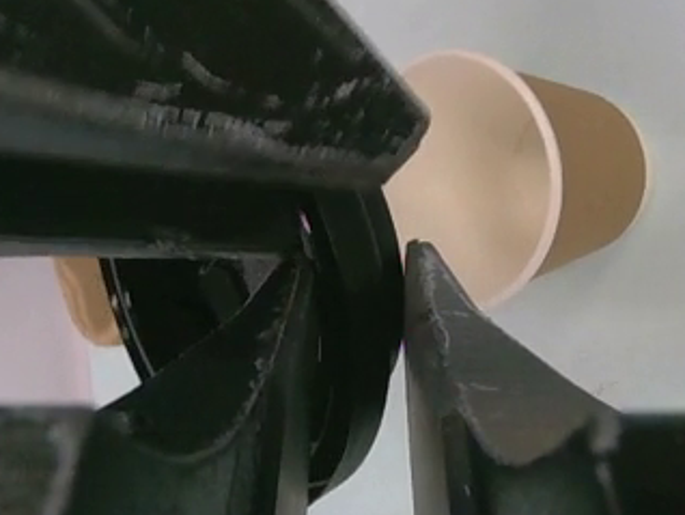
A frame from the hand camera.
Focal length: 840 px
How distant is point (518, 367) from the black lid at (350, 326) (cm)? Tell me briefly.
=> Close to 4.2cm.
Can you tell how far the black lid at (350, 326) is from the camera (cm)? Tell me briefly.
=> The black lid at (350, 326) sits about 13.0cm away.
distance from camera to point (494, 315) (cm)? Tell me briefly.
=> 38.2cm or so.
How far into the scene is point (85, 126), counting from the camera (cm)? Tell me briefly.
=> Estimated at 9.0cm.
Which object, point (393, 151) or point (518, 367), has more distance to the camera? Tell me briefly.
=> My answer is point (393, 151).
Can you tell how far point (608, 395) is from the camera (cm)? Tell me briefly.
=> Depth: 34.5cm.
